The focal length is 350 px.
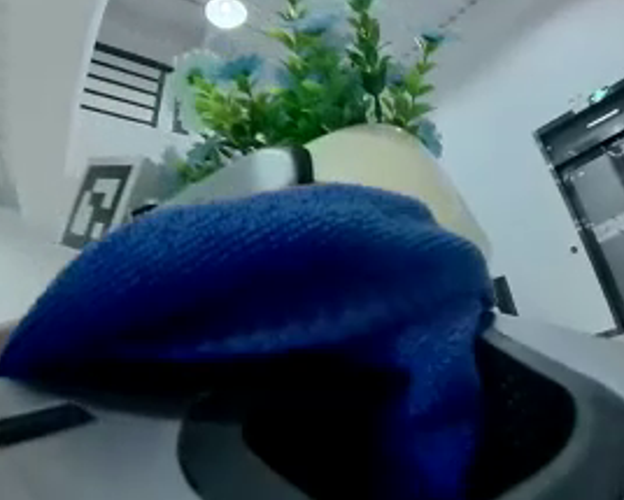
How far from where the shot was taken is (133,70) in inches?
138.38

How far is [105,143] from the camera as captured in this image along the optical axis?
292.3 cm

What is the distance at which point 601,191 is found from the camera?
3.766 m

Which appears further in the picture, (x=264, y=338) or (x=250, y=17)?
(x=250, y=17)

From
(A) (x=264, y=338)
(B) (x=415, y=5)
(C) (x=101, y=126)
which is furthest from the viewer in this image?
(B) (x=415, y=5)

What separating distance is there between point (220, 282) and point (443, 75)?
22.064 ft

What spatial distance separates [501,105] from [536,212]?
1881 millimetres

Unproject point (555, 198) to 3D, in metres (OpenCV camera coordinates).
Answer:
(3.459, -0.568, 4.252)

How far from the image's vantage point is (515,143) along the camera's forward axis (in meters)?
4.644

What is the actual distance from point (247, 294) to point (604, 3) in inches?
245.42

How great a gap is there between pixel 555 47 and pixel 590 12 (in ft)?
2.660

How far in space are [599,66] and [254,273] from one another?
5.748 metres

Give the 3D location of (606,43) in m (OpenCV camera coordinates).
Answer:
(4.140, -2.778, 3.212)

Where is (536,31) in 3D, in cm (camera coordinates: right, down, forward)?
(349.3, -338.4, 403.5)

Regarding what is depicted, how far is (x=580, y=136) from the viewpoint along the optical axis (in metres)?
3.870

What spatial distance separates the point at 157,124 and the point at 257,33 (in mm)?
3225

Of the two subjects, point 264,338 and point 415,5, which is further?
point 415,5

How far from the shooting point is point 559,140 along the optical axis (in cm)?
413.2

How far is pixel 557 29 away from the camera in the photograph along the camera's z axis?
3.754 metres

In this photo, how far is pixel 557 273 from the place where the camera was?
434.7 cm

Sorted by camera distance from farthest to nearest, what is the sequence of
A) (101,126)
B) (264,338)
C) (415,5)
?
(415,5)
(101,126)
(264,338)

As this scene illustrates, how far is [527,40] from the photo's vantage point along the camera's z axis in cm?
418.9
